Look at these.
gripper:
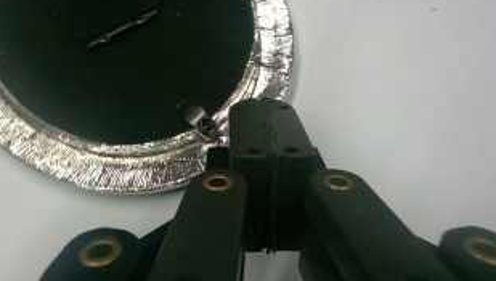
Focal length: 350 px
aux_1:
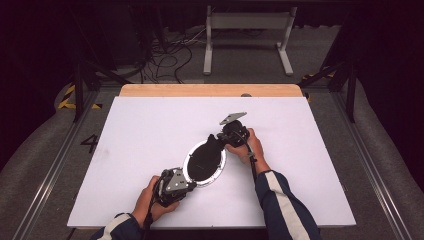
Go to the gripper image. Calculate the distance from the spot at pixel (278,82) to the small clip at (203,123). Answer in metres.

Around 0.033 m.

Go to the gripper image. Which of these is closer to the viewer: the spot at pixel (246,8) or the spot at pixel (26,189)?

The spot at pixel (26,189).

